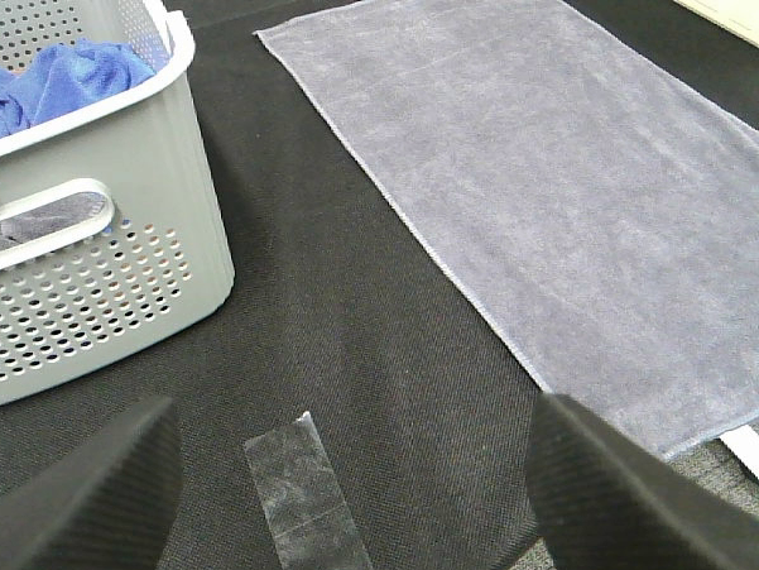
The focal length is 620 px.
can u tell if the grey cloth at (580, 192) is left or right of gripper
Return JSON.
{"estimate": "right"}
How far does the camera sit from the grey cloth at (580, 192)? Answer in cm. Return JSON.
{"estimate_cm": 51.4}
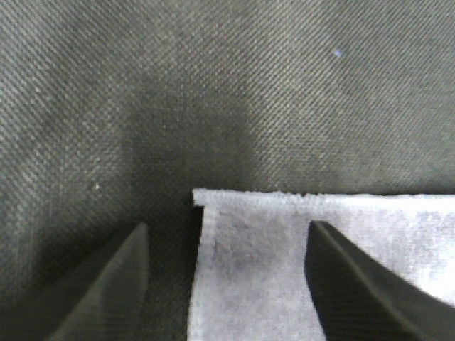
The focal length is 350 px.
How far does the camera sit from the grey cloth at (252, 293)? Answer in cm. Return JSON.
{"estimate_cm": 13.3}
